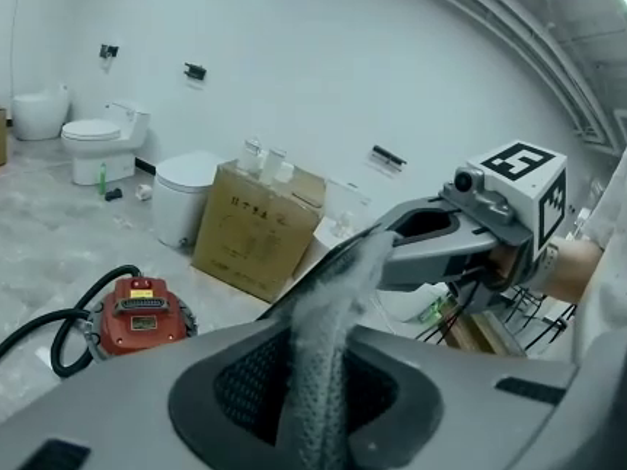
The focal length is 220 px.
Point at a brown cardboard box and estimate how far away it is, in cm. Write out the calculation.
Position in the image: (258, 229)
Edges: (206, 209), (309, 243)
Size in pixels = sqrt((309 - 206)^2 + (243 - 209)^2) = 108 px
True size ≈ 56.0 cm
Distance = focal length * true size / size in pixels = 220 * 56.0 / 108 = 114.1 cm
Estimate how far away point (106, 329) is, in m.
0.398
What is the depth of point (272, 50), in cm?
150.7
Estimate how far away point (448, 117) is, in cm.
154.2
